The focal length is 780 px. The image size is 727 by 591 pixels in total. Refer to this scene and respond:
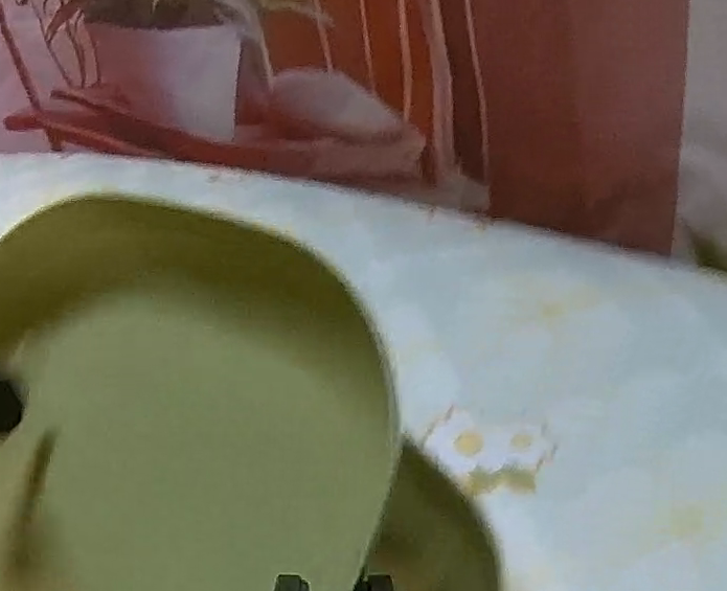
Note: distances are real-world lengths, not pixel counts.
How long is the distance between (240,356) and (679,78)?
27.1 cm

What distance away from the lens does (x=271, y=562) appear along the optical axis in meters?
0.163

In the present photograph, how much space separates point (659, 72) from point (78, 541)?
323mm

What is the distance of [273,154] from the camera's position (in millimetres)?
518

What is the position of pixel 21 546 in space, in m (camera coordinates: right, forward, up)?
(-0.087, 0.179, -0.062)

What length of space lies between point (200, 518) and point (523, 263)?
218 millimetres

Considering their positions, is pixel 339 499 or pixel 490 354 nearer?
pixel 339 499

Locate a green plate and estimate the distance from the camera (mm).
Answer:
(160, 433), 185 mm

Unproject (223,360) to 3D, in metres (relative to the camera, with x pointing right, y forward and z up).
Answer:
(-0.034, 0.188, -0.015)

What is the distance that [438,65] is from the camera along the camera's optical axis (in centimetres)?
42.1

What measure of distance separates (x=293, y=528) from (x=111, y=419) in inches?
2.28

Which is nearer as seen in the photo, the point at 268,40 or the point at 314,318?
the point at 314,318

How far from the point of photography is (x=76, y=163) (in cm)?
51.1

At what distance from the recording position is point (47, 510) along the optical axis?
183mm

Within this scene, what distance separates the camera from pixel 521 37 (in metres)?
0.381

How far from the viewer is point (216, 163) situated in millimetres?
553

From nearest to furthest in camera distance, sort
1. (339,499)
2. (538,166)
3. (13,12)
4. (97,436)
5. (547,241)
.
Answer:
(339,499)
(97,436)
(547,241)
(538,166)
(13,12)

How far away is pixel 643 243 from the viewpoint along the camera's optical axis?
422mm
